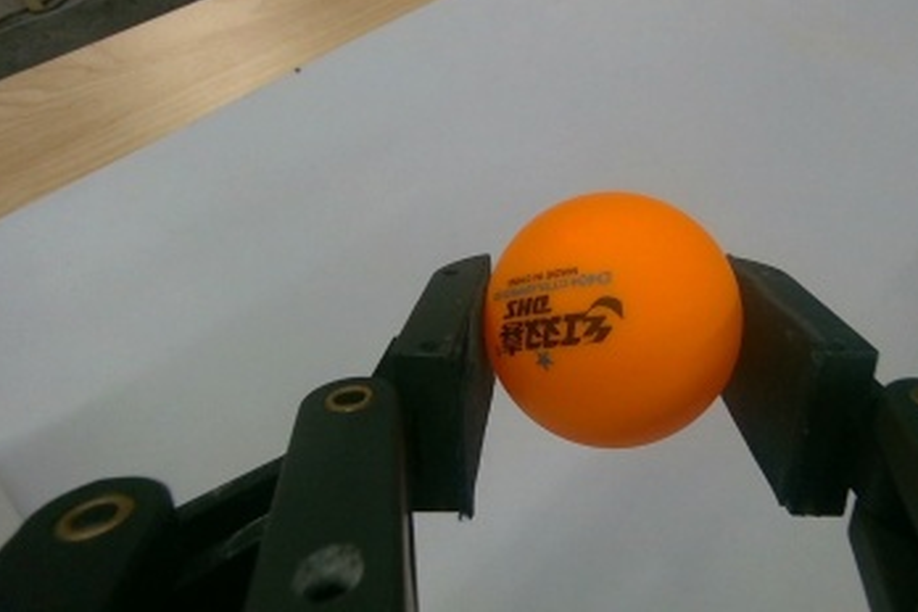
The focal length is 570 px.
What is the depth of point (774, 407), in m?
0.08
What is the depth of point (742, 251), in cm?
28.2
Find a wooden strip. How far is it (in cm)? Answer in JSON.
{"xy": [83, 109], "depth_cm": 29.7}
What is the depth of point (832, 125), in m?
0.33
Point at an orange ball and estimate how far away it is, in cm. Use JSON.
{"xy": [613, 325], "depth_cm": 8.0}
